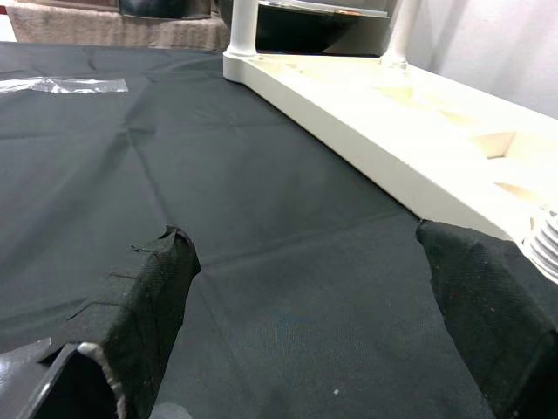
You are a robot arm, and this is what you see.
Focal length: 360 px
how much further back is point 516,22 compared to point 298,392
(Unit: inches)
About 19.2 inches.
What's the depth to point 268,167? (Unit: inches)
About 12.9 inches.
What distance separates point 283,352 from point 300,346? (Unit: inches)
About 0.4 inches.
What's the camera depth reading for point 300,346? (Unit: inches)
About 6.9 inches.
Which is closer to where the photo was taken from, point 283,352 or point 282,170?
Point 283,352.
